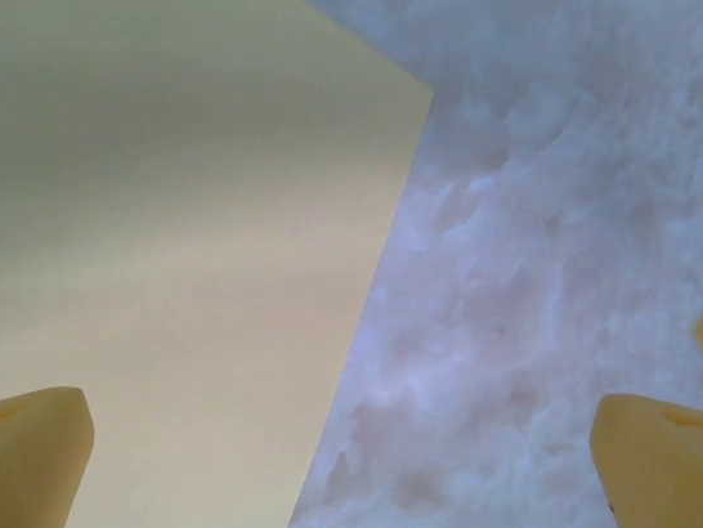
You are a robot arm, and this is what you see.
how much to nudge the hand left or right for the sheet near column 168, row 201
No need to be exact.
left: 0.05 meters

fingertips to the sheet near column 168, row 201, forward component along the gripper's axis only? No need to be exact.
0.07 meters

